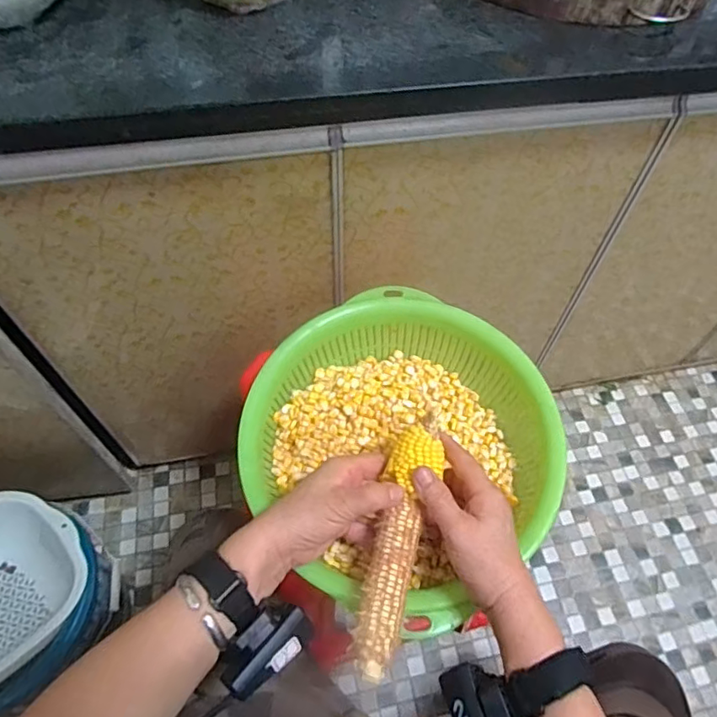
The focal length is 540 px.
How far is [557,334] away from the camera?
96.4 centimetres

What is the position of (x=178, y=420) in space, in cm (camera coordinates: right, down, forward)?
(-37.4, 12.5, 115.0)

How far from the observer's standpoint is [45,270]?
0.618 meters

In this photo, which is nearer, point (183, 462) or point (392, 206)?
point (392, 206)

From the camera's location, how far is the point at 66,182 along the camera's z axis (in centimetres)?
53.0

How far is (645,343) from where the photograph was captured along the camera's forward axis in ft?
3.778

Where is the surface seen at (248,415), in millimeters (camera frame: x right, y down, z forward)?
(-107, 55, 540)

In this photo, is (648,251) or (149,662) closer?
(149,662)

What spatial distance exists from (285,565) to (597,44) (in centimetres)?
58.7

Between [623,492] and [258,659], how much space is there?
927 millimetres

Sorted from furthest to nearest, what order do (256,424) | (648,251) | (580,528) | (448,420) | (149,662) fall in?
(580,528), (648,251), (448,420), (256,424), (149,662)

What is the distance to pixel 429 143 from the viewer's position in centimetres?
58.0

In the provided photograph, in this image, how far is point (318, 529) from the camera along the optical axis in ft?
1.416

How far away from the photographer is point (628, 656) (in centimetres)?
56.8

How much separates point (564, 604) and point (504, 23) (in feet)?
3.084

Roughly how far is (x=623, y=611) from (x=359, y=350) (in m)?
0.756

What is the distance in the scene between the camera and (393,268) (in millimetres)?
739

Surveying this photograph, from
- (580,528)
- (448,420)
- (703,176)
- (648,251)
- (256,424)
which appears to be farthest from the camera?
(580,528)

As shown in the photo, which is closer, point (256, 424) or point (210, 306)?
point (256, 424)

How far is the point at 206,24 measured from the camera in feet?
1.746

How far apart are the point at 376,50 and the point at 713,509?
1093 mm

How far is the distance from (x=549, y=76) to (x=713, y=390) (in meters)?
1.038

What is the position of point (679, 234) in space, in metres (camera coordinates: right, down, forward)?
(0.492, -0.191, 0.796)
